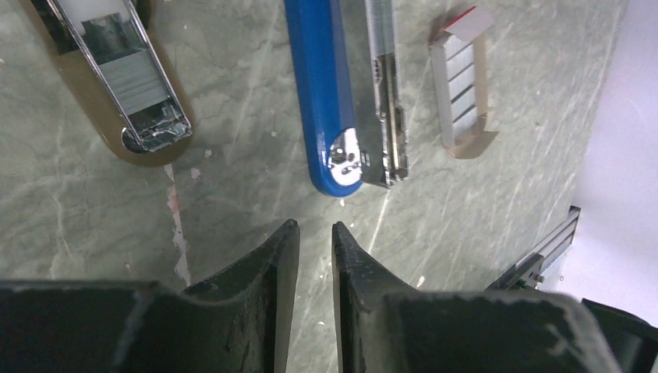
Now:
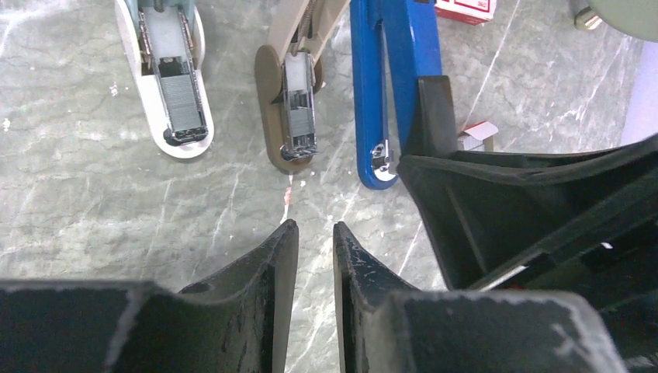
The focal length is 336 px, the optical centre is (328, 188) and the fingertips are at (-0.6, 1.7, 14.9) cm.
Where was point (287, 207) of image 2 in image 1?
[177, 215]
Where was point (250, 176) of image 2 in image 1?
[84, 190]
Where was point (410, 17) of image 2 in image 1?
out of view
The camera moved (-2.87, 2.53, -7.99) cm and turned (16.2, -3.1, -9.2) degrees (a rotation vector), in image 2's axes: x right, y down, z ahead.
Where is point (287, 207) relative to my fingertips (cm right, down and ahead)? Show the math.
Same point in image 1: (177, 215)
Lens distortion: small
With the camera's turn undone = (177, 215) rotated by (-16.2, 3.1, 9.2) degrees = (181, 289)
Shift in x = 181 − 287 = -106 px
Pixels from centre = 181 − 328 = -147 px
Depth = (focal length × move right − pixels from centre × move ahead) ÷ shift = (336 × (-2.87) − (-147) × (-7.99)) ÷ (-106) = (-964.32 − 1174.53) ÷ (-106) = -2138.85 ÷ (-106) = 20.2 cm
Right of the camera = (x − centre x) × depth ÷ focal length = (287 − 328) × 20.2 ÷ 336 = -2.5 cm
Down from the camera = (y − centre y) × depth ÷ focal length = (207 − 188) × 20.2 ÷ 336 = 1.1 cm
Offset = (right, down, depth) − fingertips = (-2.5, 1.1, 20.2) − (-0.6, 1.7, 14.9) = (-1.9, -0.6, 5.3) cm
Is that point where the fingertips would close? no
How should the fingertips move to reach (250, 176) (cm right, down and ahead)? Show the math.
Same point in image 1: (84, 190)
Lens distortion: small
With the camera's turn undone = (84, 190) rotated by (-16.2, 3.1, 9.2) degrees = (100, 247)
Shift in x = 100 − 250 = -150 px
Pixels from centre = 100 − 328 = -228 px
Depth = (focal length × move right − pixels from centre × move ahead) ÷ shift = (336 × (-2.87) − (-228) × (-7.99)) ÷ (-150) = (-964.32 − 1821.72) ÷ (-150) = -2786.04 ÷ (-150) = 18.6 cm
Right of the camera = (x − centre x) × depth ÷ focal length = (250 − 328) × 18.6 ÷ 336 = -4.3 cm
Down from the camera = (y − centre y) × depth ÷ focal length = (176 − 188) × 18.6 ÷ 336 = -0.7 cm
Offset = (right, down, depth) − fingertips = (-4.3, -0.7, 18.6) − (-0.6, 1.7, 14.9) = (-3.7, -2.4, 3.7) cm
Is that point where the fingertips would close? no
